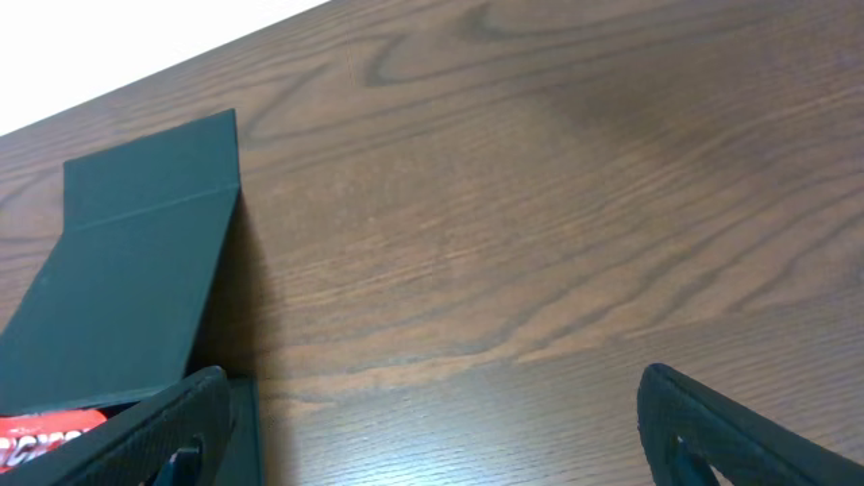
1. Which way should the gripper move sideways to line up with the lid, left or right?
left
2. Hey, can you tell me whether the gripper is to the left of the red packet? True or false?
false
3. Ignoring horizontal offset, is the red packet down or up from the lid in the frame?
down
